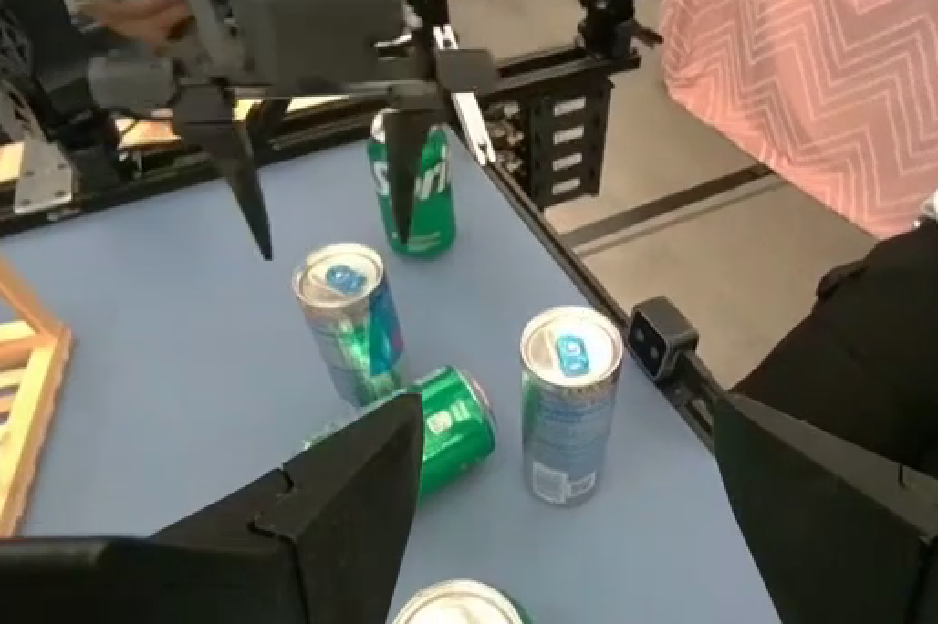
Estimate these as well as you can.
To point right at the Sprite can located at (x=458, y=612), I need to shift 3.2 cm to the left and 13.2 cm down.
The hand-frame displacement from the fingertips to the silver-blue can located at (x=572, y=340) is 1.9 cm to the right, 6.1 cm down and 19.0 cm forward.
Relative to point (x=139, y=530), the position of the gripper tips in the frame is higher.
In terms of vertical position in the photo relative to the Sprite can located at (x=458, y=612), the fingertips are further up.
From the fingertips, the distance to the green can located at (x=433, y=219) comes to 43.5 cm.
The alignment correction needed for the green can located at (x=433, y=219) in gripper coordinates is 8.4 cm to the left and 4.2 cm down.
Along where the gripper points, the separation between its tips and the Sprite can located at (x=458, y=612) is 8.1 cm.
